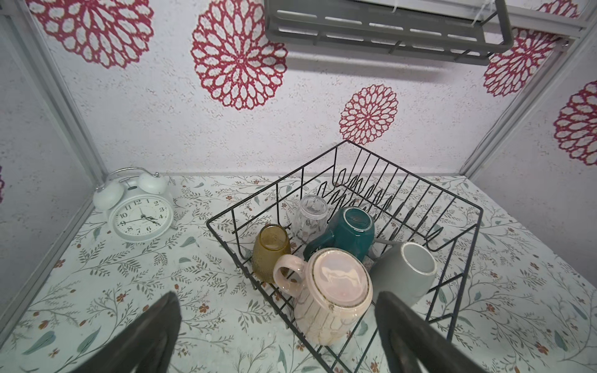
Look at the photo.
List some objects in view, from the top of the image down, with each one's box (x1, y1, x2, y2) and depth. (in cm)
black wire dish rack: [207, 140, 483, 373]; 57.2 cm
white alarm clock: [93, 167, 174, 242]; 35.6 cm
clear glass: [290, 195, 328, 244]; 38.4 cm
teal mug: [303, 206, 375, 262]; 32.1 cm
amber glass cup: [252, 224, 291, 283]; 33.5 cm
light gray mug: [368, 239, 437, 307]; 29.5 cm
pink mug: [273, 248, 373, 345]; 24.5 cm

